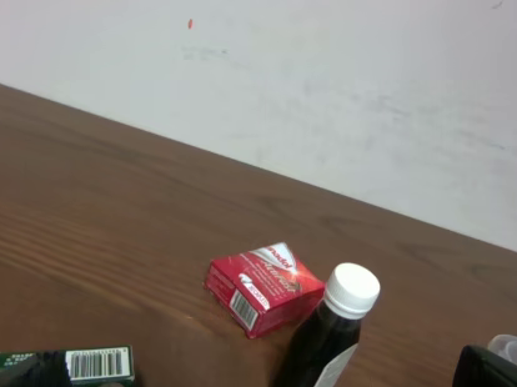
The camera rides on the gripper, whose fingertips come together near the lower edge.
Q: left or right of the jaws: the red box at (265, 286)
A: right
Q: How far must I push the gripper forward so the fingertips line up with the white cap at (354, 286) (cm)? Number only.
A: 13.1
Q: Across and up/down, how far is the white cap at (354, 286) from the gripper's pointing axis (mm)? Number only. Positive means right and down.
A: [61, 67]
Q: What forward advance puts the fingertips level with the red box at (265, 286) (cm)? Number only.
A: 20.7
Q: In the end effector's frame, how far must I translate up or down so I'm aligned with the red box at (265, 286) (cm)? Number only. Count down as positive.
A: 11.9
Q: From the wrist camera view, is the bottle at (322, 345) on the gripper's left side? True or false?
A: False
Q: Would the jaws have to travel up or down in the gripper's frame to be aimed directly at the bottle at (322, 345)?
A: down
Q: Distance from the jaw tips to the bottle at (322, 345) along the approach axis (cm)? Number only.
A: 12.6
